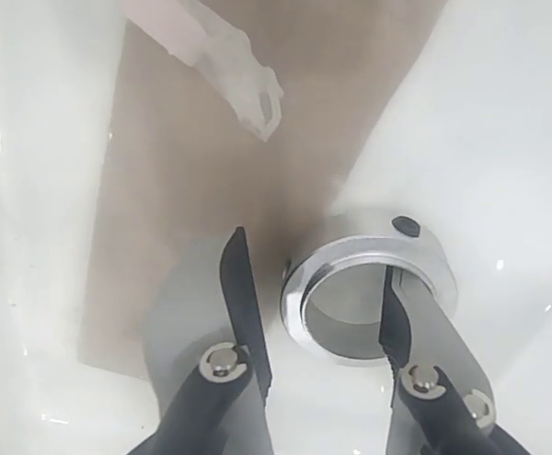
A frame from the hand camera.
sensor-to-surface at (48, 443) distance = 194 mm
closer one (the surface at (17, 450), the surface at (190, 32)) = the surface at (190, 32)
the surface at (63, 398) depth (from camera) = 175 mm
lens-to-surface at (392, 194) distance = 115 mm
